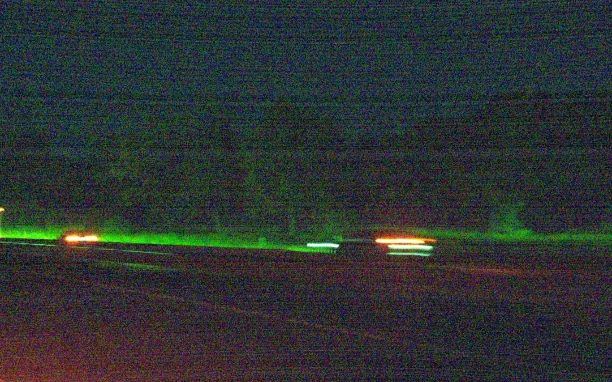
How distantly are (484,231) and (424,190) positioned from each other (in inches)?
261

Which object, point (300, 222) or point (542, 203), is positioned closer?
point (542, 203)

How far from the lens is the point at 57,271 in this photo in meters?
14.2

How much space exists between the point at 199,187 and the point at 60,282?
3855cm

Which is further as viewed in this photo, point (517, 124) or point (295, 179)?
point (295, 179)

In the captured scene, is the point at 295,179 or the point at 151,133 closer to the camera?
the point at 295,179

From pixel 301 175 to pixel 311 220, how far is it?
720 centimetres

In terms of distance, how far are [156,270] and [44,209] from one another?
77418 millimetres

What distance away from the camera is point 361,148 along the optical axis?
78995 mm

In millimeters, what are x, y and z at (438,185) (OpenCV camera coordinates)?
(12359, -442, 41293)

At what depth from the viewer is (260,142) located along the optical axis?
138 ft

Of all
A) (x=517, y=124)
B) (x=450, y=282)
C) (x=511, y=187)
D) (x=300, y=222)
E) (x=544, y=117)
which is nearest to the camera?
(x=450, y=282)

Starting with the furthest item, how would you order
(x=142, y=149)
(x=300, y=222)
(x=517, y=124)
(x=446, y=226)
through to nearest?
(x=142, y=149), (x=300, y=222), (x=446, y=226), (x=517, y=124)

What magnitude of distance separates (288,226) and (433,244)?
39.1m

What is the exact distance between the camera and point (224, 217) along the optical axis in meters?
60.3

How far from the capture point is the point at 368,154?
7633 centimetres

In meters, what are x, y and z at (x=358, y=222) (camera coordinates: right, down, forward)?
(6.02, 3.46, 50.70)

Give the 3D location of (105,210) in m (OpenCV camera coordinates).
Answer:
(-32.78, 3.27, 74.94)

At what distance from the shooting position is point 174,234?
55.0m

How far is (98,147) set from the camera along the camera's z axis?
8169cm

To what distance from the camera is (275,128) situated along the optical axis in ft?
136

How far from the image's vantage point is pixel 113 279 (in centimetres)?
1172

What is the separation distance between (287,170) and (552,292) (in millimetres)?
37886
